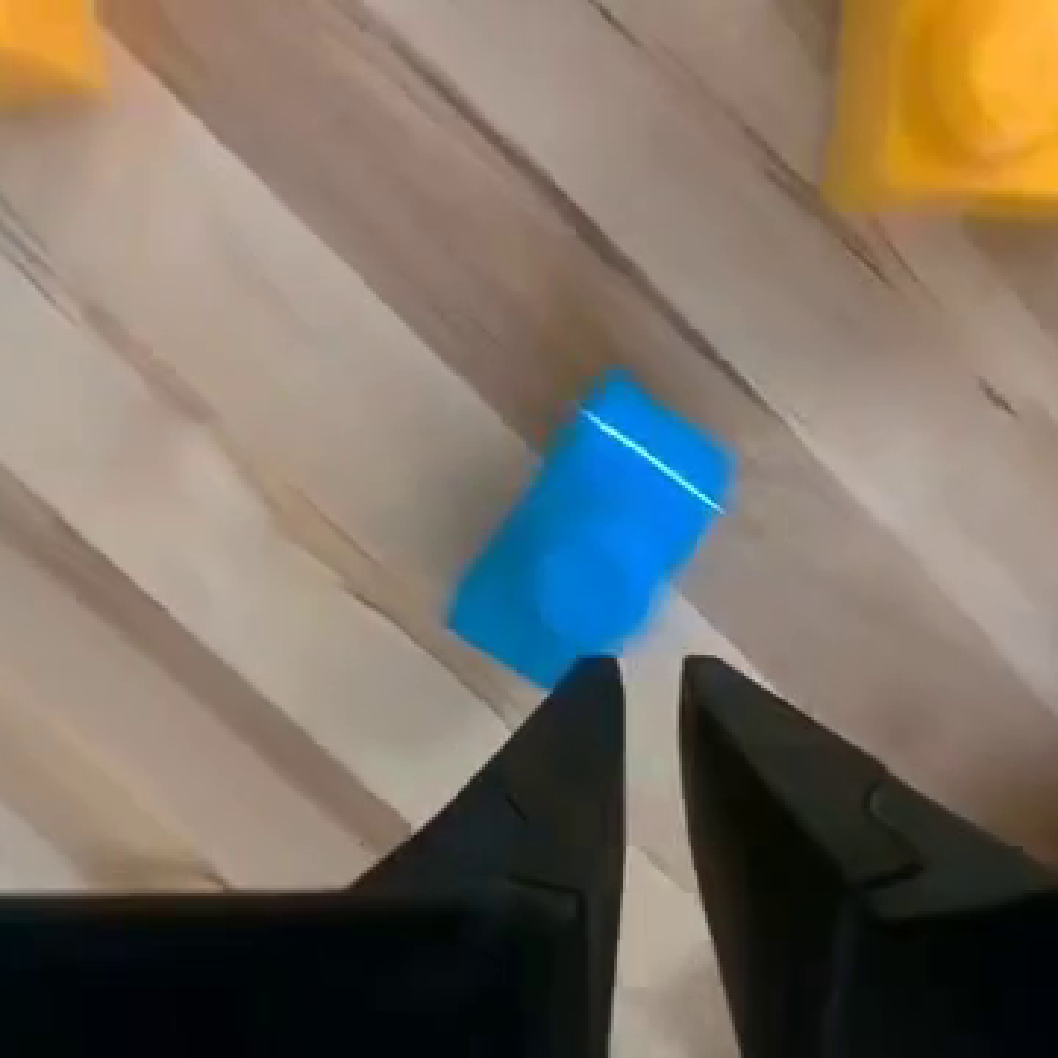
**Question:** Give an estimate of the overall length of the small blue block seen at 589,553.
**Answer:** ~6.0 cm.

**Question:** Do you know how wide the small blue block seen at 589,553 is?
**Answer:** ~3.4 cm.

**Question:** Need depth of the small blue block seen at 589,553 from the camera.
**Answer:** ~17.8 cm.

